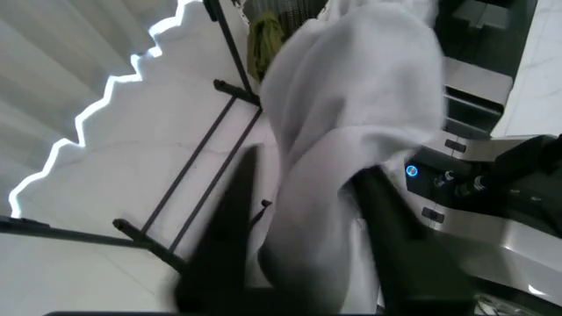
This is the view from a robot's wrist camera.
(1) Which sits in front relative to the camera, the spot at x=189, y=24 or the spot at x=73, y=293? Answer in JSON.
Solution: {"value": "spot at x=73, y=293"}
(2) distance from camera to the spot at x=10, y=56? I need it in centimetres. Answer in JSON.
Solution: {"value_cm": 100.4}
(3) depth from camera for the spot at x=118, y=216
I need it in centimetres. Answer in JSON.
Solution: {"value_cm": 113.9}
(4) Roughly how far is the spot at x=10, y=56 from the spot at x=189, y=24 in the actual scene? I need it in centimetres. Answer in JSON.
Solution: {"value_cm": 77.7}
